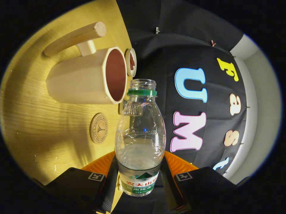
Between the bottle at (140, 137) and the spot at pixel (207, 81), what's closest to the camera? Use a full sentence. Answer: Of the bottle at (140, 137) and the spot at pixel (207, 81), the lower depth value goes to the bottle at (140, 137).
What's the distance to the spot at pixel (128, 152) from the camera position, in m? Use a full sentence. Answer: The depth of the spot at pixel (128, 152) is 0.091 m.
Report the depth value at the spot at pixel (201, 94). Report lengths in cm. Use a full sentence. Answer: From where the picture was taken, the spot at pixel (201, 94) is about 68.0 cm away.
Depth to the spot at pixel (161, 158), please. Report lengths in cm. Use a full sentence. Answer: From where the picture was taken, the spot at pixel (161, 158) is about 9.9 cm away.
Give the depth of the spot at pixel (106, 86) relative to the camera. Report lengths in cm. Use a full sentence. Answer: The z-distance from the camera to the spot at pixel (106, 86) is 6.3 cm.
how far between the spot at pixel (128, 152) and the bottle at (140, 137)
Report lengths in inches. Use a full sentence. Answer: The estimated distance from the bottle at (140, 137) to the spot at pixel (128, 152) is 0.9 in.
